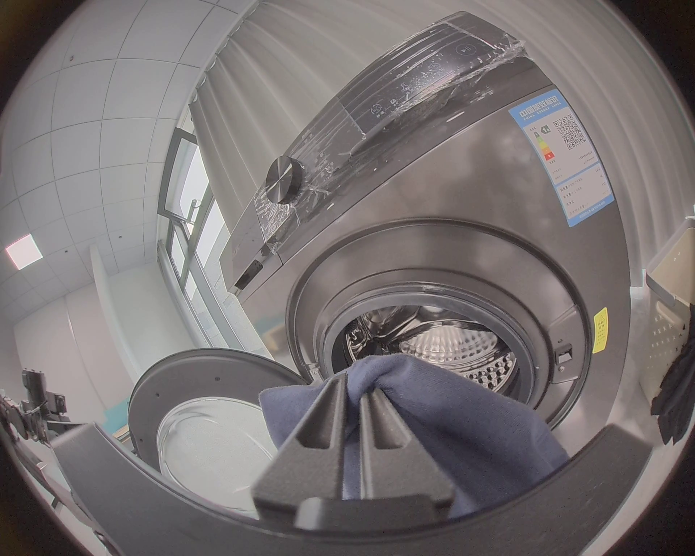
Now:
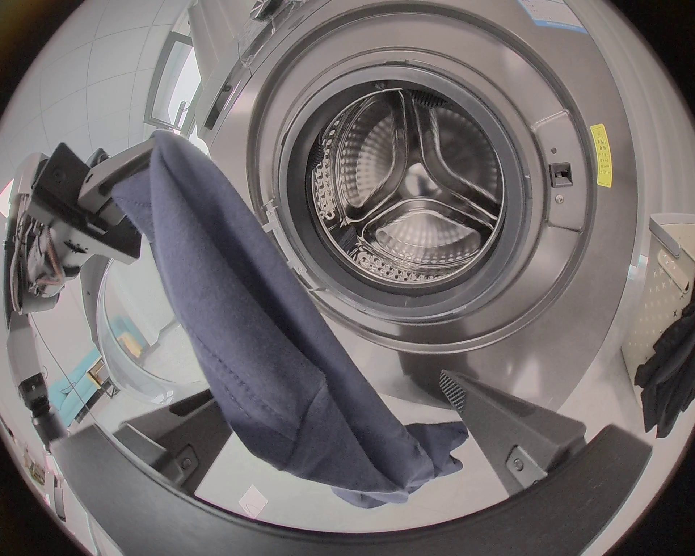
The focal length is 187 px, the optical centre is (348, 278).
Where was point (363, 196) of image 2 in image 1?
[385, 316]
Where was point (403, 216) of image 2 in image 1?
[424, 331]
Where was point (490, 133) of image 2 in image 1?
[510, 342]
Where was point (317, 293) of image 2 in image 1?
hidden
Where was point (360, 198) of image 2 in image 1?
[382, 318]
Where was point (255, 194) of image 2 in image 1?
[297, 355]
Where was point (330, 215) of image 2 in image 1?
[356, 335]
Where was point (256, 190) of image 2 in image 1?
[297, 352]
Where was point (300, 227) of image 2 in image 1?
hidden
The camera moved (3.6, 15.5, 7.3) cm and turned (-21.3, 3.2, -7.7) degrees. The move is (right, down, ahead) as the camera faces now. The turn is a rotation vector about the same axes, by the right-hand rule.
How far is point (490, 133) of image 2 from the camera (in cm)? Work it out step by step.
Match in image 1: (510, 342)
Lens distortion: too large to triangulate
Estimated depth ≈ 11.3 cm
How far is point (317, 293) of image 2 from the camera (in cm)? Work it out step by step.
Match in image 1: hidden, so can't triangulate
Estimated depth ≈ 37.7 cm
